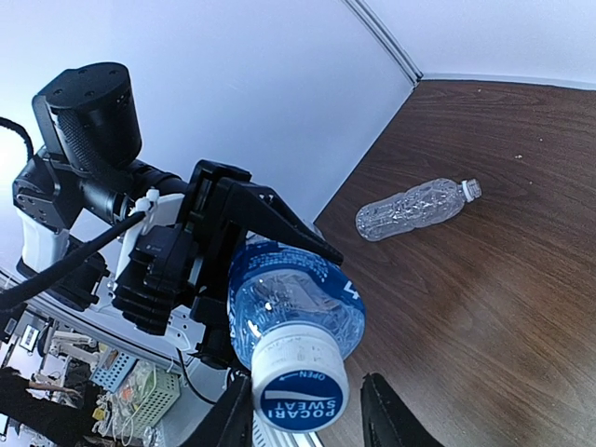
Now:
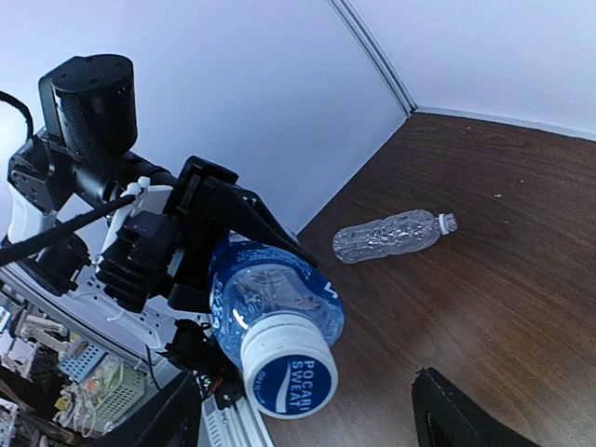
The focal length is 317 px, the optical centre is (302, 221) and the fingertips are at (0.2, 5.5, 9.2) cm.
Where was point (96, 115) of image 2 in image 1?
[96, 127]
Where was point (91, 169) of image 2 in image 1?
[98, 183]
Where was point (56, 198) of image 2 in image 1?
[65, 217]
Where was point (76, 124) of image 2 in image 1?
[77, 140]
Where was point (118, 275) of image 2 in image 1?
[136, 301]
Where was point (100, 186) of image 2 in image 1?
[109, 199]
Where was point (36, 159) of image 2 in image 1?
[40, 180]
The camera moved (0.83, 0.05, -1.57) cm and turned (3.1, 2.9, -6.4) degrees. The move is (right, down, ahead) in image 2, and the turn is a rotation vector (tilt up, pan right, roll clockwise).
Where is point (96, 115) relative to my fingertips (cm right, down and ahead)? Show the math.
Match in image 1: (96, 127)
Lens distortion: too large to triangulate
Estimated depth ≈ 15.6 cm
Right of the camera ≈ -12.5 cm
Down from the camera ≈ -6.5 cm
Offset = (right, down, depth) - fingertips = (-12.5, -6.5, 15.6) - (0.2, 5.5, 9.2) = (-12.7, -12.0, 6.4) cm
Would closing now pinch that exact spot? no
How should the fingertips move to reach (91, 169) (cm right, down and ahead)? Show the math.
Match in image 1: (98, 183)
Lens distortion: too large to triangulate
Estimated depth ≈ 20.1 cm
Right of the camera ≈ -16.0 cm
Down from the camera ≈ -4.0 cm
Offset = (right, down, depth) - fingertips = (-16.0, -4.0, 20.1) - (0.2, 5.5, 9.2) = (-16.2, -9.5, 10.9) cm
Would closing now pinch that exact spot? no
